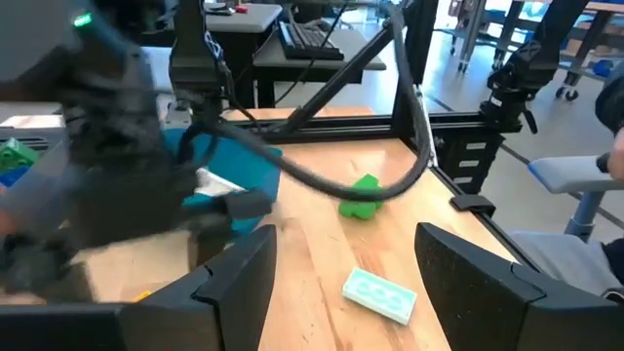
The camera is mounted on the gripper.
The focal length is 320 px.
(1) can u tell if the green plastic block located at x=18, y=155 is left or right of gripper
Solution: left
(2) How much reach is still needed along the approach axis to get level with the green plastic block located at x=18, y=155? [inches] Leave out the unit.
Solution: 10.2
